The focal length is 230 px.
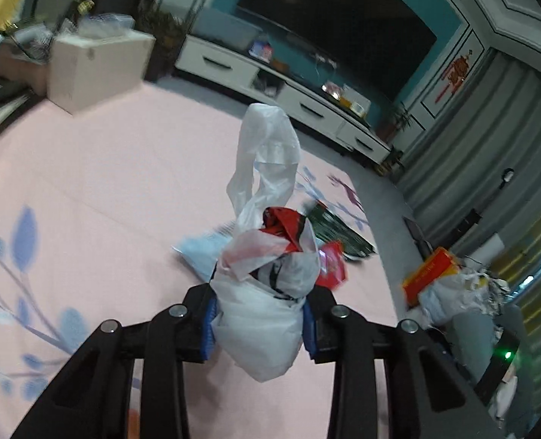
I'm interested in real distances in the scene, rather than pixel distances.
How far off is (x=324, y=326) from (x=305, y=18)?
2061mm

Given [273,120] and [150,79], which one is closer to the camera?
[273,120]

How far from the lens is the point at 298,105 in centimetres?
166.7

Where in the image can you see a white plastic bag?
(263, 307)

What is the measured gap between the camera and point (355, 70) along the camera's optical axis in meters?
1.65

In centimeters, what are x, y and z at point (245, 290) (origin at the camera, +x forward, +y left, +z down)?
(8.8, 0.9, 2.8)

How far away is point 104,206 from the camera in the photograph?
0.640 feet

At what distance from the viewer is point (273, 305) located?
3.36 inches

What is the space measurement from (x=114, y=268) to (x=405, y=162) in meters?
2.90

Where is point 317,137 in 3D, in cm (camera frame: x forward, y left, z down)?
(191.8, -41.7, -71.3)

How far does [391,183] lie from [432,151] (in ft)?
2.12

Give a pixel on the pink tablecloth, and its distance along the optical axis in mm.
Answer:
[96, 193], 197 mm

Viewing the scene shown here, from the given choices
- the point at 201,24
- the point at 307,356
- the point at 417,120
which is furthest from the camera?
the point at 417,120

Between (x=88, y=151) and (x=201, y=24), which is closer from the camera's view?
(x=88, y=151)

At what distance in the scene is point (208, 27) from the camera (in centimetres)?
123.0

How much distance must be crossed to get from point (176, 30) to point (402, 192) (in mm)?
2783

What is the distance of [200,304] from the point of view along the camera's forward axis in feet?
0.27

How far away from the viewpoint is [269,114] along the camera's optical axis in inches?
3.83

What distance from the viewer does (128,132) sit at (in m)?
0.28
